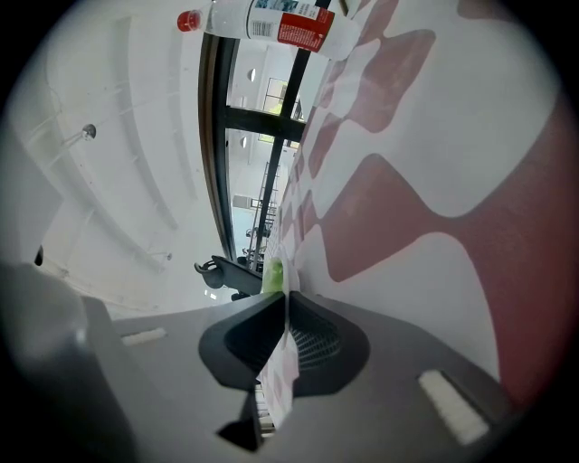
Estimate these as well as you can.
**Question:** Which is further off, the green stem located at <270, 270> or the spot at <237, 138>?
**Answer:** spot at <237, 138>

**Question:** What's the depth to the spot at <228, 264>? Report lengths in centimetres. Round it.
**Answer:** 81

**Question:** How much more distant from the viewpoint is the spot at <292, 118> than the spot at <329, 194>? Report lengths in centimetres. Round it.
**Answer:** 20

